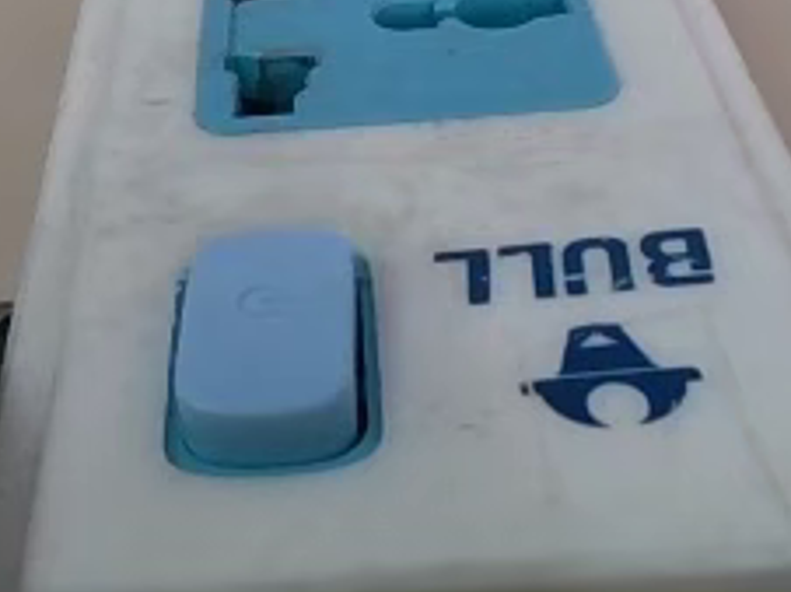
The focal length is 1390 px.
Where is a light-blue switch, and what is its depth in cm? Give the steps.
Location: (271, 296)
Edges: (176, 348), (358, 348)
Size in the image = 358 - 176 = 182 px
Actual size ≈ 1.1 cm
Depth = focal length * actual size / size in the image = 1390 * 1.1 / 182 = 8.4 cm
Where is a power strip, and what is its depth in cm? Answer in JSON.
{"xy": [463, 471], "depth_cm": 7.6}
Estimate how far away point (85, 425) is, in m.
0.08
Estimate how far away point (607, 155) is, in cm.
10.0
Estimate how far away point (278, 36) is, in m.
0.12
